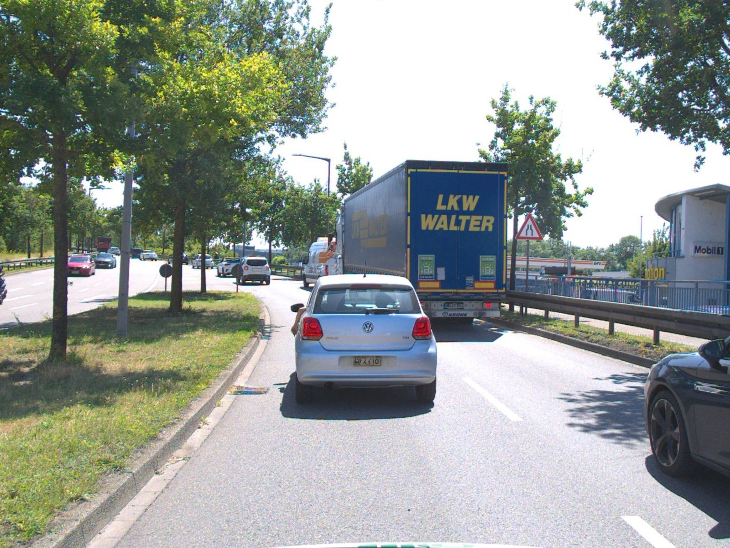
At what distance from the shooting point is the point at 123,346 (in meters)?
13.4

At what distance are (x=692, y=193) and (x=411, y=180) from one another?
22366 mm

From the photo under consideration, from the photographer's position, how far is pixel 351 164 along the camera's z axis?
46.9m

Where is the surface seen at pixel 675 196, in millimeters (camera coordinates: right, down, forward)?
(15352, -3651, 36163)

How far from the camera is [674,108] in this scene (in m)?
11.9

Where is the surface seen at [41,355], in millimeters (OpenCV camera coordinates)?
(-5260, 1263, 12068)

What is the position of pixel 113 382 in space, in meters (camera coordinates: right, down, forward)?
(-3.07, 1.26, 9.07)

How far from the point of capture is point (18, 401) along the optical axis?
7730 millimetres

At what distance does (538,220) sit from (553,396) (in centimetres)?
1533

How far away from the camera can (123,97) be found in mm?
10676

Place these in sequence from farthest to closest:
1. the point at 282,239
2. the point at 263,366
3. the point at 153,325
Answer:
the point at 282,239 > the point at 153,325 > the point at 263,366

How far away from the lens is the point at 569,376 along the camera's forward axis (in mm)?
10708

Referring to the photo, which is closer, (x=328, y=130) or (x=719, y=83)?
(x=719, y=83)

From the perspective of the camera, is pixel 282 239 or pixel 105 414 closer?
pixel 105 414

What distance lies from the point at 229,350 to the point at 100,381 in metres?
3.38

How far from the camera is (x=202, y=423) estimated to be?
735 centimetres

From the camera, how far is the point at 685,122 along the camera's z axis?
13093 mm

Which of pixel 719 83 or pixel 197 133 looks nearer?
pixel 197 133

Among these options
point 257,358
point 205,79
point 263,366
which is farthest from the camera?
point 257,358

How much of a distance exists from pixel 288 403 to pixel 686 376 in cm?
450

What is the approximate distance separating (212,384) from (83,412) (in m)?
2.13

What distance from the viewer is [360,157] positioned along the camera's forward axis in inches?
1906

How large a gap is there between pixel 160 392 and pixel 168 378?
1335mm
